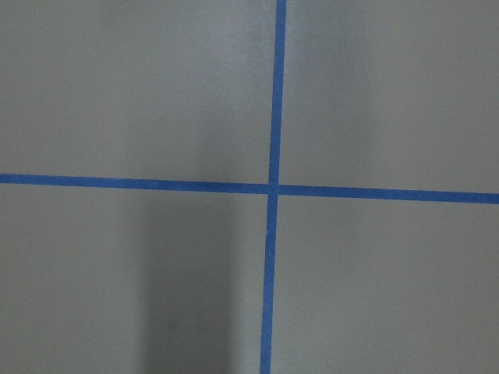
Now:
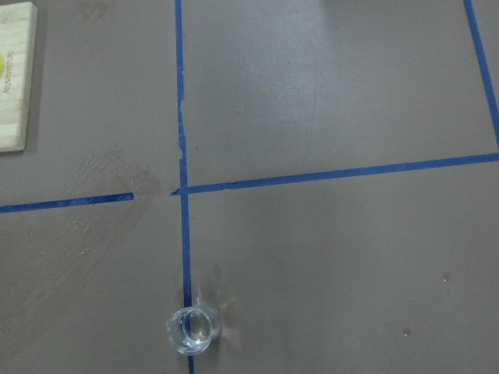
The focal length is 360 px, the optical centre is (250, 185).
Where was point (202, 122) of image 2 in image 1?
out of view
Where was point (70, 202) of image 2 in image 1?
out of view
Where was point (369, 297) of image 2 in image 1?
[84, 334]
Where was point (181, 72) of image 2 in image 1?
out of view
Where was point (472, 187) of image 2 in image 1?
[229, 221]
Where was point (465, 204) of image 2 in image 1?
[216, 241]
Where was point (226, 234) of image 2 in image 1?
out of view
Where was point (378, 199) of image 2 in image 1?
[119, 219]
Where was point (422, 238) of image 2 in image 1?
[158, 273]
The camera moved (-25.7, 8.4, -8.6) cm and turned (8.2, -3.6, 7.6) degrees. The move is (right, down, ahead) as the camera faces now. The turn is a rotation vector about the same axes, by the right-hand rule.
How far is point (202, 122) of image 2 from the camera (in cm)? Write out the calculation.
Same point in image 1: out of view, so can't triangulate
Depth ≈ 49.6 cm
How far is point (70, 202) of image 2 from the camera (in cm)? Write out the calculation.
Same point in image 1: out of view, so can't triangulate
Depth ≈ 49.8 cm
